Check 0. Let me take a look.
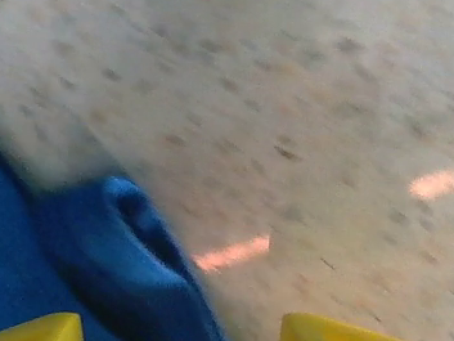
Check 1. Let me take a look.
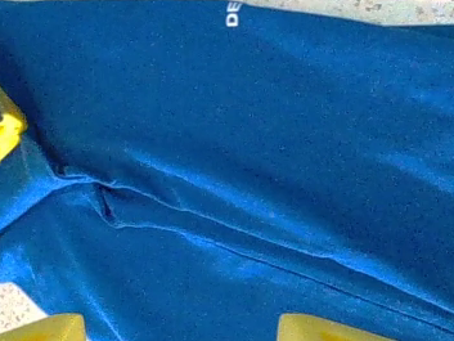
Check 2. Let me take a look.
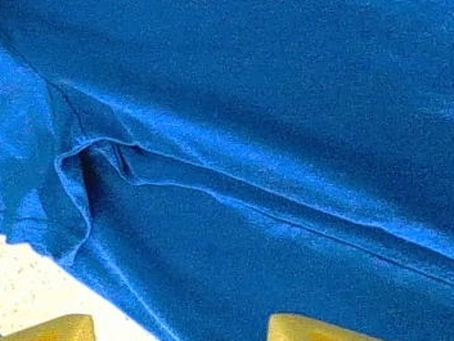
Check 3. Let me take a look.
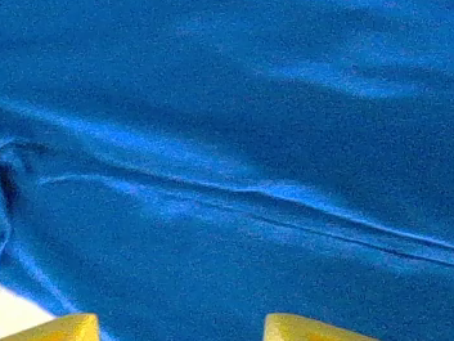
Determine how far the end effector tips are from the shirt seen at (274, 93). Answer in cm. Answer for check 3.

about 12.1 cm

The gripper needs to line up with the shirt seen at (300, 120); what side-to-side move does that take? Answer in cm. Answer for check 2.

right: 5.3 cm

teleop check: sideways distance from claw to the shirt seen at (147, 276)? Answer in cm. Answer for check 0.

left: 0.7 cm

